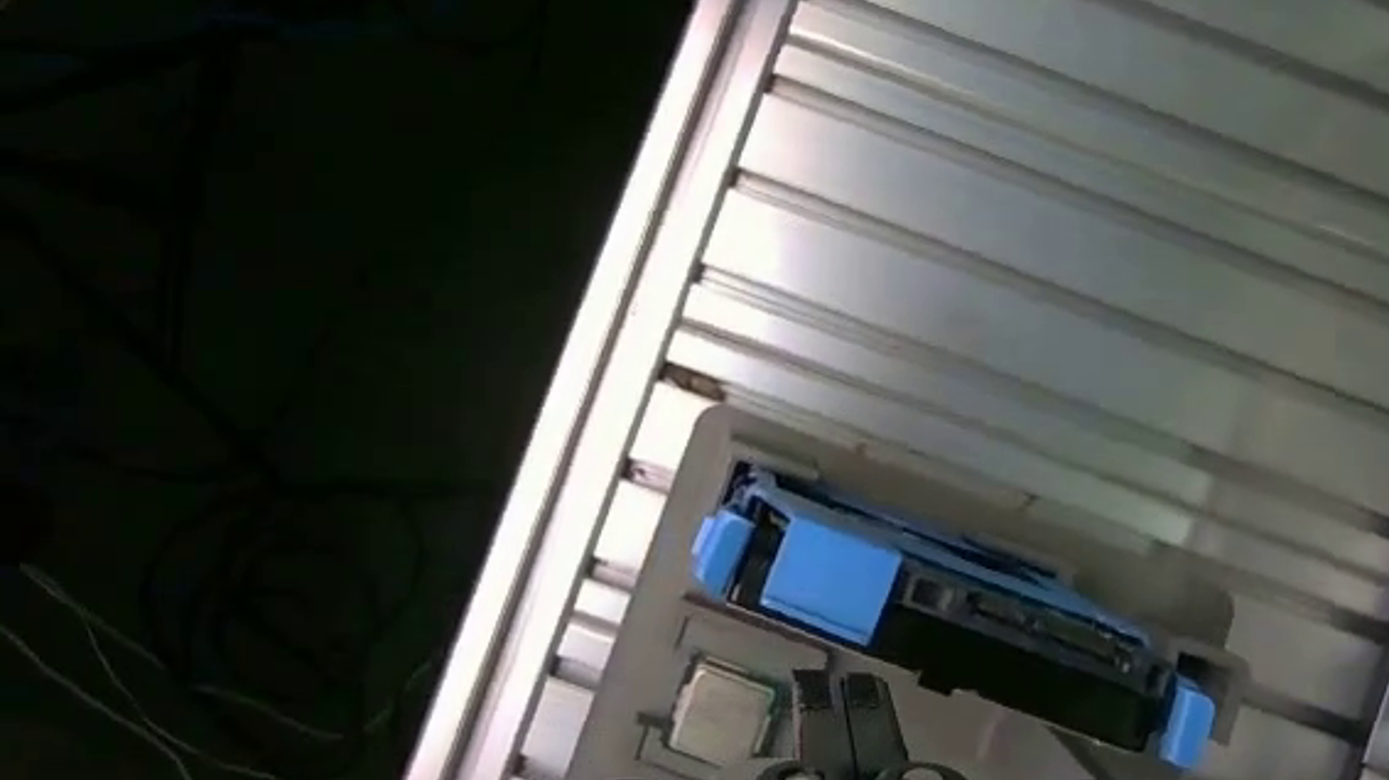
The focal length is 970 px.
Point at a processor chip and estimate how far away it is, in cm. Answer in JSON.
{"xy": [722, 719], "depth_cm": 34.7}
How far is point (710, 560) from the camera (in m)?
0.206
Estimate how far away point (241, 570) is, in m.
1.179
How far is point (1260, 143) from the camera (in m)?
0.382
